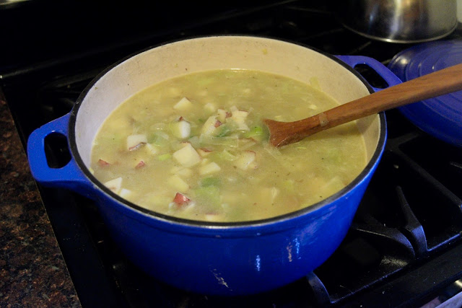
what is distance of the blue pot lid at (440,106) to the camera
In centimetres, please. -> About 70.7 cm from the camera.
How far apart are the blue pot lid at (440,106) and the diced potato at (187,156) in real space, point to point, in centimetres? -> Somewhere around 26.8 cm.
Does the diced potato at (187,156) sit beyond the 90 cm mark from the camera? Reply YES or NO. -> NO.
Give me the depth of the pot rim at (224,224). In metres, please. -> It's about 0.522 m away.
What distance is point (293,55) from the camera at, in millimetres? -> 754 mm from the camera.
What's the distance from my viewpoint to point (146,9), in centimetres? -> Around 82.2 cm.
